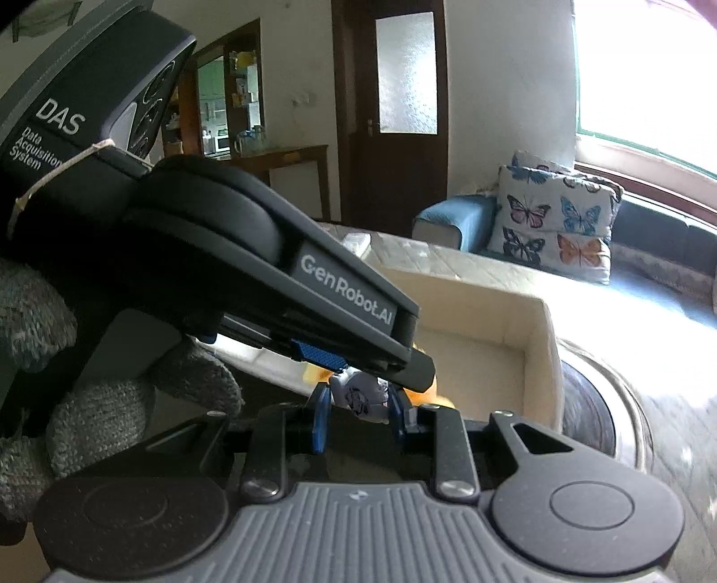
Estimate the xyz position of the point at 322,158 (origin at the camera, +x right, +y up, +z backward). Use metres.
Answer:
(-0.267, 1.160, -2.354)

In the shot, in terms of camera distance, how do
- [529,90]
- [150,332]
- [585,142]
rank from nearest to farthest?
[150,332], [529,90], [585,142]

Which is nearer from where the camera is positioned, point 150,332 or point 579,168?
point 150,332

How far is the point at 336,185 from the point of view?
7.961 feet

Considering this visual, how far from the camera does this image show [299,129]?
7.731ft

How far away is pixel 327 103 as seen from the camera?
2.133m

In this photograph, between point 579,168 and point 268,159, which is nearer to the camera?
point 579,168

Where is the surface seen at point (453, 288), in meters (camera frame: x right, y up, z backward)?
(0.101, 0.024, -0.342)

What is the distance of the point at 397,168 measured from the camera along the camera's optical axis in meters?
2.259

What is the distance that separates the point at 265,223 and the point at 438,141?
7.577ft

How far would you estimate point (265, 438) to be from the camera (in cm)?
7.5

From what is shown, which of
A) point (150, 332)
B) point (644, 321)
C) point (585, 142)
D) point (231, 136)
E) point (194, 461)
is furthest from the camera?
point (231, 136)

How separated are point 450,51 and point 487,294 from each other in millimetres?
1948

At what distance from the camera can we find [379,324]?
0.092m

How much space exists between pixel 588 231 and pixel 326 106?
1965 mm

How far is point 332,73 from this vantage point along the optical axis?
1.991 m

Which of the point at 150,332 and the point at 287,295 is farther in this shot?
the point at 150,332

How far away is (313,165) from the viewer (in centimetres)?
243.6

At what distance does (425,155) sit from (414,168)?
0.409 feet

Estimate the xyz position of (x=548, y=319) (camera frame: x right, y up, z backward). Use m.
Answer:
(0.180, -0.008, -0.278)

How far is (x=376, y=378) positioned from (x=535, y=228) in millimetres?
1519

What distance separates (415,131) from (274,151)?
1.033 m

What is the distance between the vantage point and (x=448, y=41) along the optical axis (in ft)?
4.750
